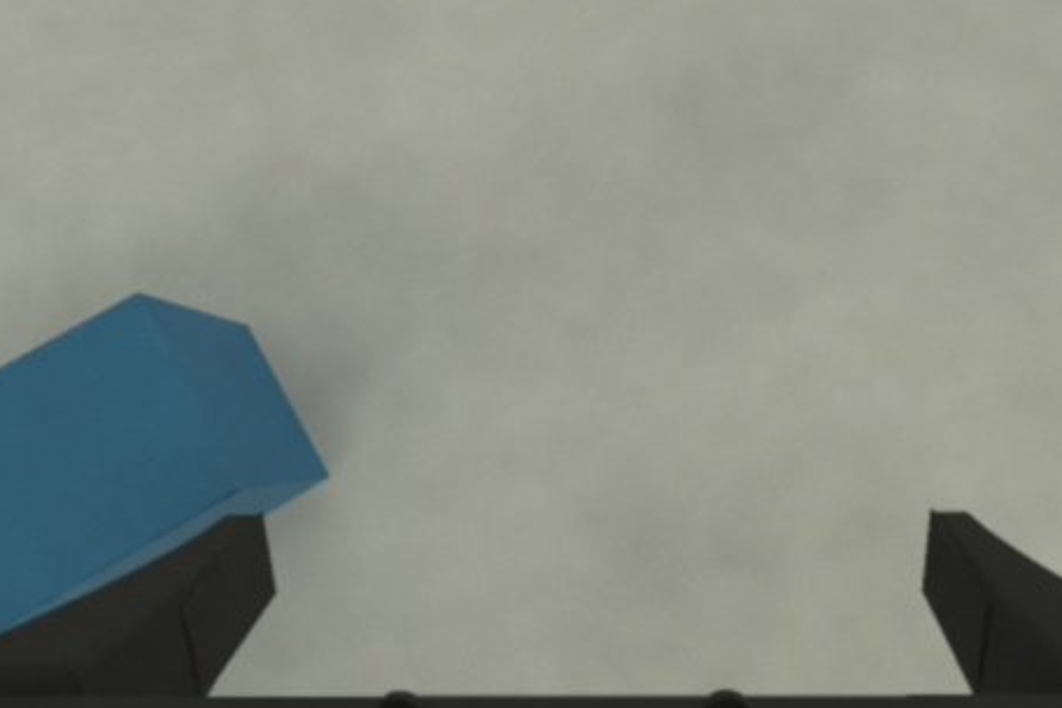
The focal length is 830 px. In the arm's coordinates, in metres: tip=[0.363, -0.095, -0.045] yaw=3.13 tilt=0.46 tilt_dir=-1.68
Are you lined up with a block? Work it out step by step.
Block: at (85, 469)
Going straight down, the gripper lands at: (601, 520)
Error right in the picture ≈ -0.086 m
Error up in the picture ≈ 0.014 m
Picture right, in the arm's axes = (cos(yaw), sin(yaw)) = (cos(3.13), sin(3.13)) = (-1.000, 0.012)
Picture up, in the arm's axes = (-sin(yaw), cos(yaw)) = (-0.012, -1.000)
Move = error right × picture right + error up × picture up = -0.086 × (-1.000, 0.012) + 0.014 × (-0.012, -1.000) = (0.086, -0.015) m
Goal = tip + move = (0.363, -0.095) + (0.086, -0.015) = (0.449, -0.110) m
Distance to move = √(0.086² + (-0.015)²) = 0.087 m
Lined up (within 0.02 m)? 0.087 ≥ 0.02, so no
